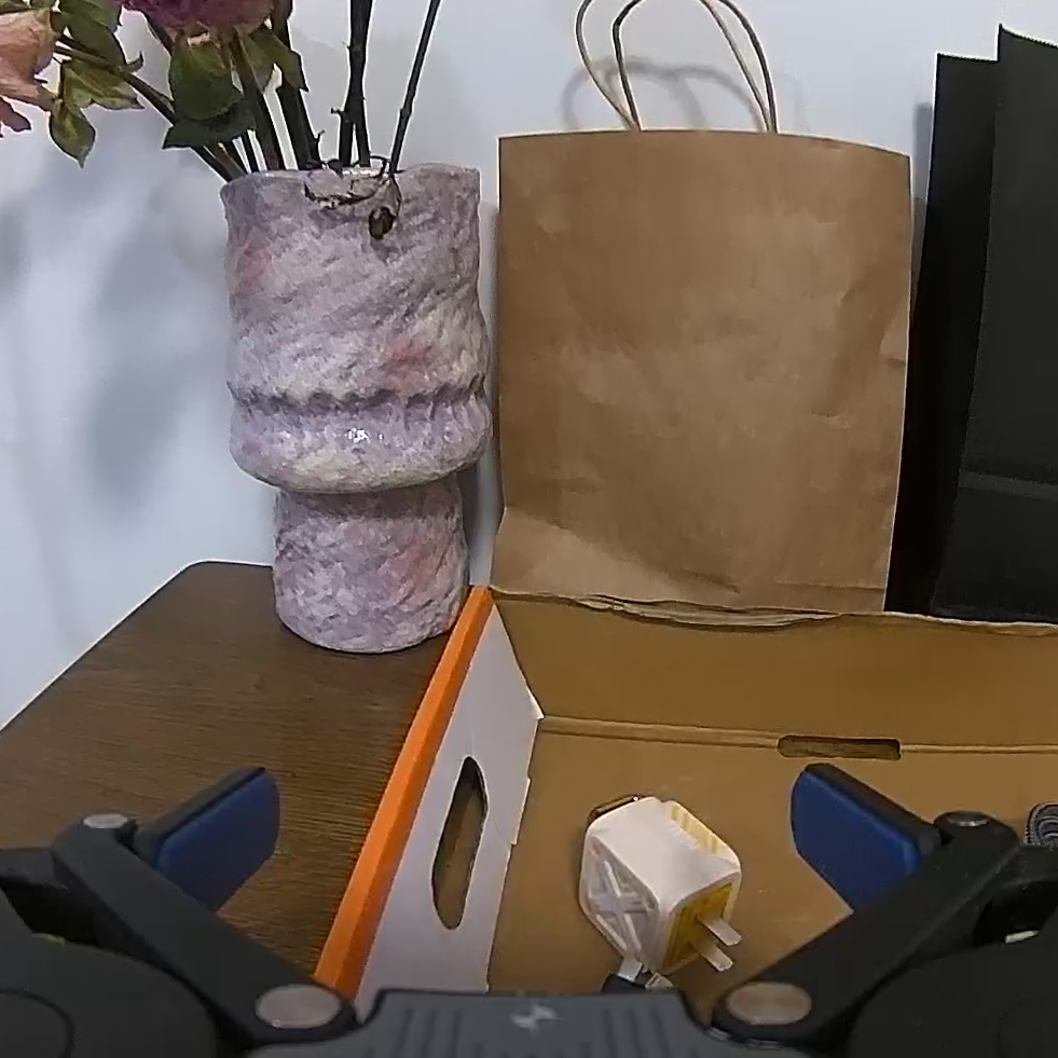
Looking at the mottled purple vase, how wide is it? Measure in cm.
Best guess: 12.6 cm.
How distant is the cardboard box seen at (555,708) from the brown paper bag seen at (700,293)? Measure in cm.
About 20.1 cm.
